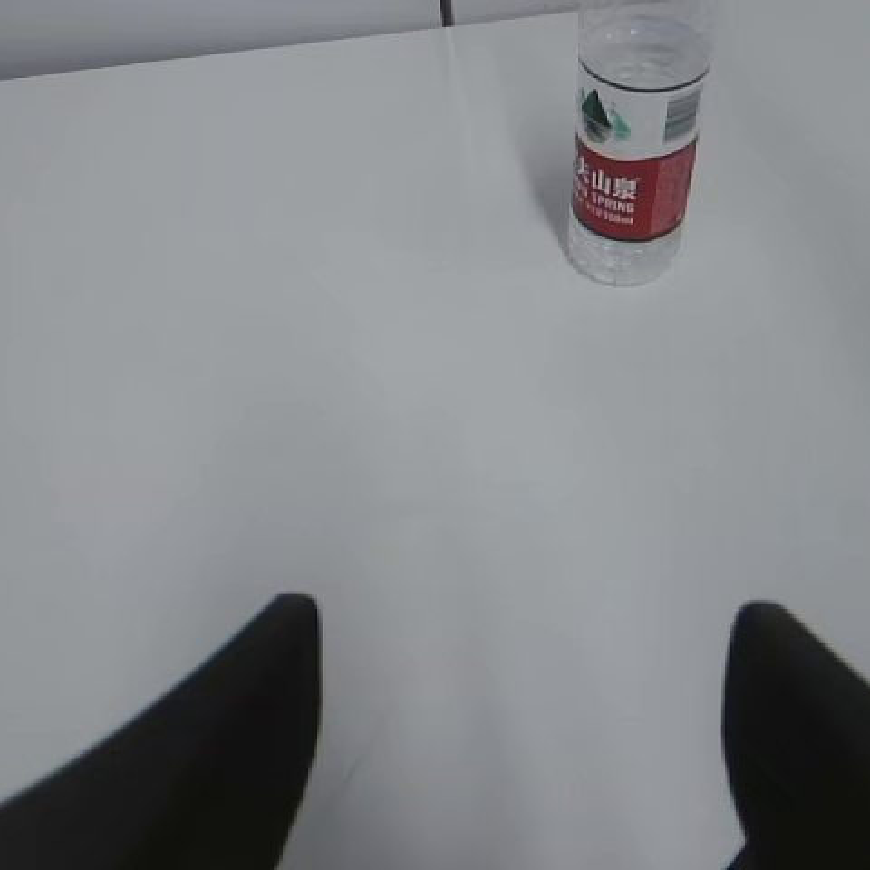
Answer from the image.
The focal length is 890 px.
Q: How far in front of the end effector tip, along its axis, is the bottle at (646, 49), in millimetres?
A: Still 317 millimetres.
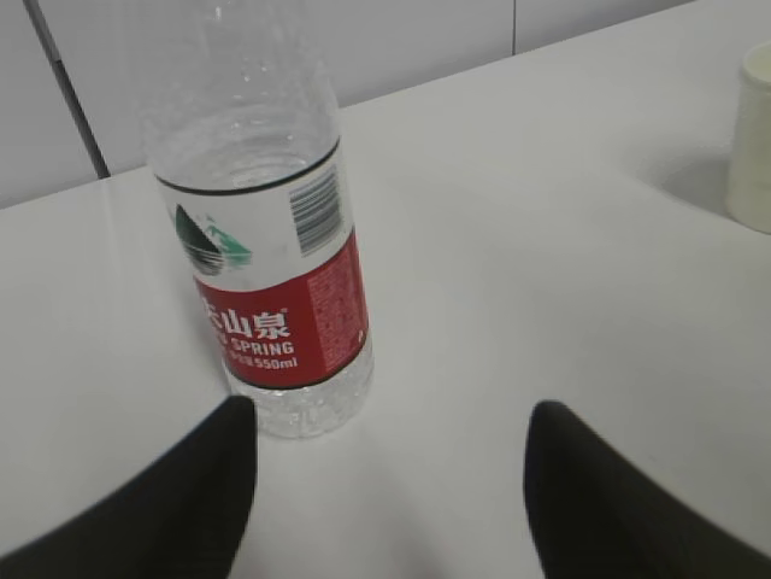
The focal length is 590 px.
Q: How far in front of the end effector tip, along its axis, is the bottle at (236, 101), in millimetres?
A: Still 76 millimetres.
